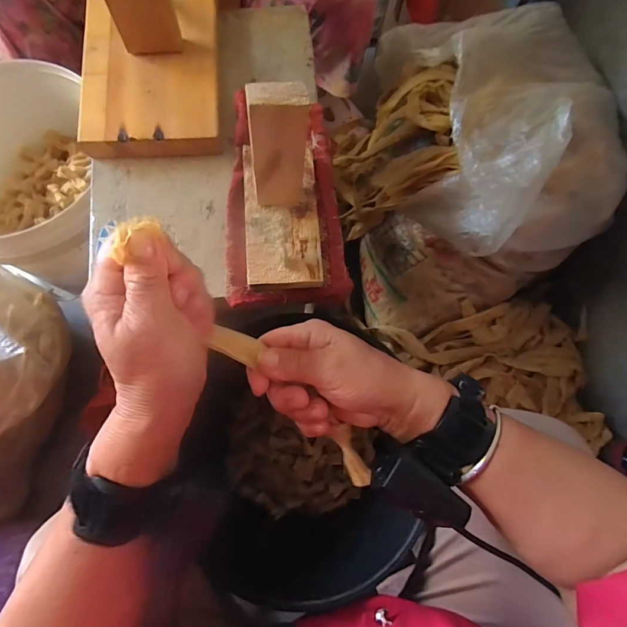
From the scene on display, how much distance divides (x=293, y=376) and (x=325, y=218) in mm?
184

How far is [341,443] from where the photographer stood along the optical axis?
280mm

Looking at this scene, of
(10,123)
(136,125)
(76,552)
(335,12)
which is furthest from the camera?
(10,123)

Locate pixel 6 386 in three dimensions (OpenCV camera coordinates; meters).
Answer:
(-0.386, 0.091, 0.457)

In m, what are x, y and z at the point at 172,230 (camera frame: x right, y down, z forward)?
(-0.139, -0.081, 0.363)

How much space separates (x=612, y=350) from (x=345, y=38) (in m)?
0.61

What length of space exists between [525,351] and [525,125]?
1.196 feet

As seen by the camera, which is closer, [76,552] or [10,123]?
[76,552]

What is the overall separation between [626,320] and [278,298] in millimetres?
529

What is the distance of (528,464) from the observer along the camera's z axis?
0.25 m

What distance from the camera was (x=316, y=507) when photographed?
587 mm

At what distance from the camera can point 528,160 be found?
0.44 meters

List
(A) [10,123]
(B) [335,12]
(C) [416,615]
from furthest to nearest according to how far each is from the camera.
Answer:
(A) [10,123]
(B) [335,12]
(C) [416,615]

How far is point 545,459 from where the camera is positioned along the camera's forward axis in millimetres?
255

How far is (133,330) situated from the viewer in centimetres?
18.3

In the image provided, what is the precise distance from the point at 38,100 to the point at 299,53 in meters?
0.45

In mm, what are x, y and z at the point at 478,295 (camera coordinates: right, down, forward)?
(264, -29, 601)

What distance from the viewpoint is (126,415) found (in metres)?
0.20

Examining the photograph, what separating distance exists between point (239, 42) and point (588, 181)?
0.47 metres

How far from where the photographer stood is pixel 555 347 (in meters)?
0.66

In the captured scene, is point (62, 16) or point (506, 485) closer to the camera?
point (506, 485)

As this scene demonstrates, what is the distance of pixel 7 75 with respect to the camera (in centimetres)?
52.3

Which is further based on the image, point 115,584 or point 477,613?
point 477,613
